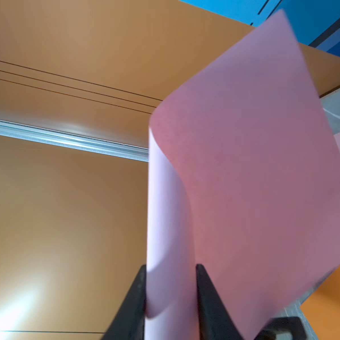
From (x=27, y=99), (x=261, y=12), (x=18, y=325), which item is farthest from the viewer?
(x=18, y=325)

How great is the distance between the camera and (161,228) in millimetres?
80

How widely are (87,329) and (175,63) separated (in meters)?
0.845

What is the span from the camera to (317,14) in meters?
0.186

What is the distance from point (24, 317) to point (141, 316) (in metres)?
0.870

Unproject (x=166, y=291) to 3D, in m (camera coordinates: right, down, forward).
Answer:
(-0.001, 0.041, 0.071)

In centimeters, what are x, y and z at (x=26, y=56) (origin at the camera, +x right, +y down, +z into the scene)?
(-24.4, -18.0, 32.2)

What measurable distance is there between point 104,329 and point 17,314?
11.54 inches

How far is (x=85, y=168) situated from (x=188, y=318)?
0.768 metres

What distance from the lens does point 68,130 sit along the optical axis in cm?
69.0

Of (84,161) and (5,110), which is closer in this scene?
(5,110)

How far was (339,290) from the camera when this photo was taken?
0.721ft

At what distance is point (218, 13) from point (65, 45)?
0.224 metres

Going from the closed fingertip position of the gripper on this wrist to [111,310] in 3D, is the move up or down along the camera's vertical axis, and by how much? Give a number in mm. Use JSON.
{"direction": "down", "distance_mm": 431}

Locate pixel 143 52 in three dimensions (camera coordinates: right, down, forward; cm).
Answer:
(-3.8, -15.8, 27.3)

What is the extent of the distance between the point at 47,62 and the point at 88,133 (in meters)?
0.370

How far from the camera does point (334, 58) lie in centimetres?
23.3

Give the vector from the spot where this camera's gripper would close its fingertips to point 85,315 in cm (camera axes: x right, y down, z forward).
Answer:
(-30.3, 43.7, 59.9)

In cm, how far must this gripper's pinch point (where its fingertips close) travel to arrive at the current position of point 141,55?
28.1

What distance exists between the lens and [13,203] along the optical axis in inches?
27.30

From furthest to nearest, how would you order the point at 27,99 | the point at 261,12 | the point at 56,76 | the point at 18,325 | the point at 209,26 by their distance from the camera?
the point at 18,325 > the point at 27,99 > the point at 56,76 > the point at 209,26 > the point at 261,12

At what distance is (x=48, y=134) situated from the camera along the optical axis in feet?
2.372

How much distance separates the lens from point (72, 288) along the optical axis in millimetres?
698

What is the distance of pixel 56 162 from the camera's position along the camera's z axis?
738mm

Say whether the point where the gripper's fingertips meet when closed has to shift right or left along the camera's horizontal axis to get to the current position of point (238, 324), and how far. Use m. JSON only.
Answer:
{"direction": "right", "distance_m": 0.047}

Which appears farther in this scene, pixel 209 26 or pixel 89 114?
pixel 89 114

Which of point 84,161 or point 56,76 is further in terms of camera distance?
point 84,161
